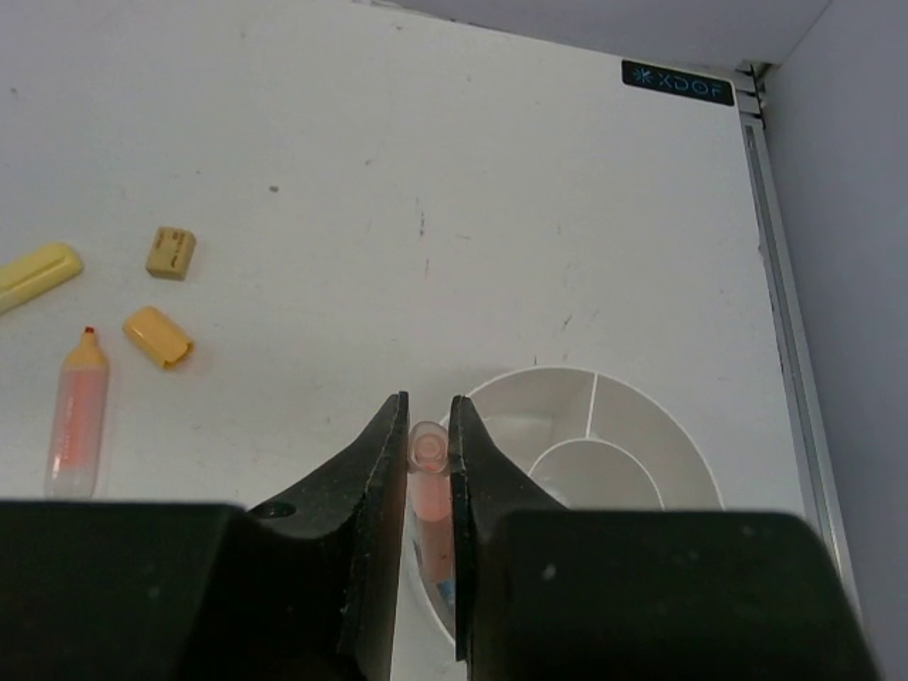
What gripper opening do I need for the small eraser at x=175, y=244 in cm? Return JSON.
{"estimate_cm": 2.5}
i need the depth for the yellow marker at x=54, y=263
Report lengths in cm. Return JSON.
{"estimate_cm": 34.4}
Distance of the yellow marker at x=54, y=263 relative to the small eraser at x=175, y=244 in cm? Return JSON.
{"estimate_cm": 7.1}
